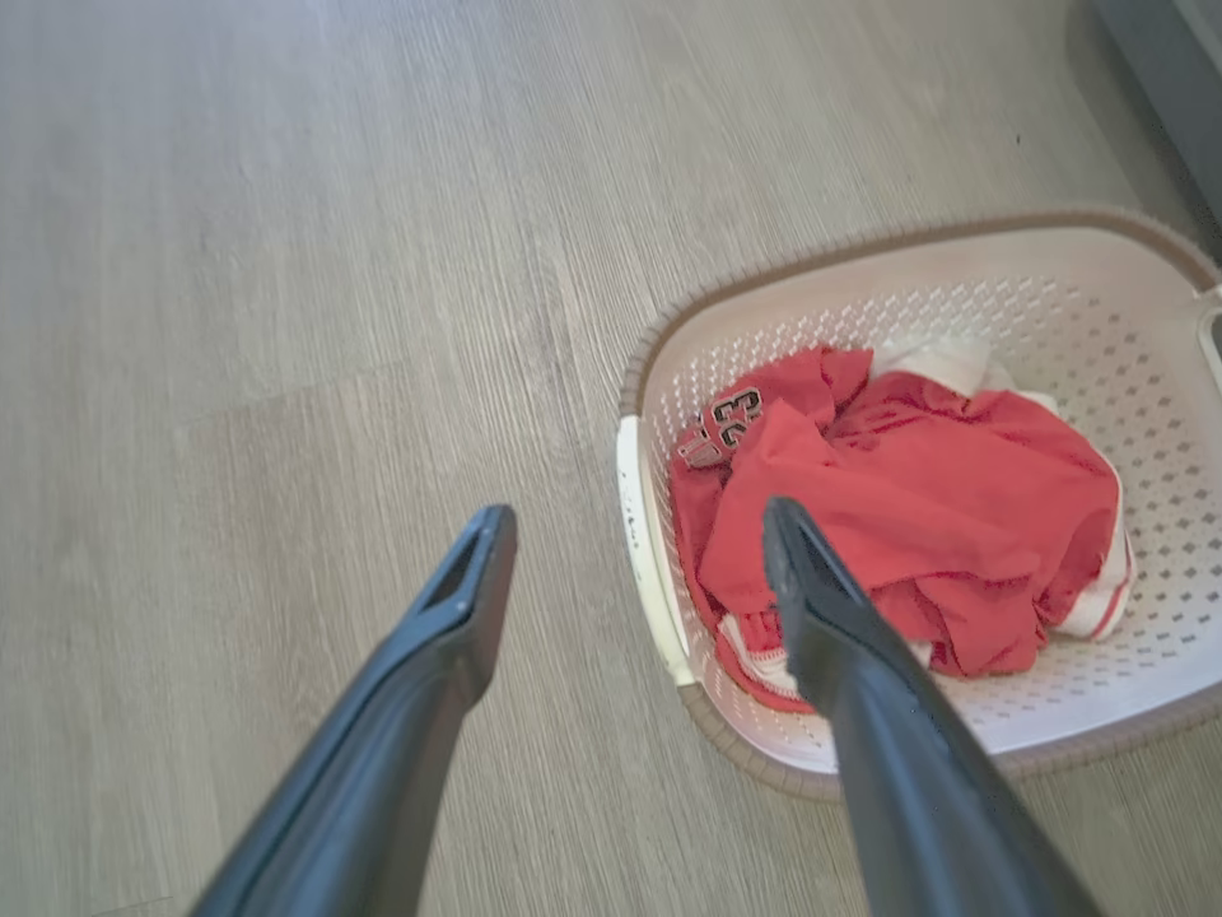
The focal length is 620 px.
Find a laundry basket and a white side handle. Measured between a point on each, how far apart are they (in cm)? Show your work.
Laundry basket: at (1095, 301), depth ≈ 31.9 cm
White side handle: at (630, 475), depth ≈ 26.3 cm
Difference in the image plane ≈ 25.4 cm
Depth difference = 31.9 − 26.3 = 5.6 cm
Straight-line distance = √(difference in the image plane² + depth difference²) = √(25.4² + 5.6²) = 26.0 cm
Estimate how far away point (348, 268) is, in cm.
47.3
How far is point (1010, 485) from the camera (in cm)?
33.9
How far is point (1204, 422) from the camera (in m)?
0.291
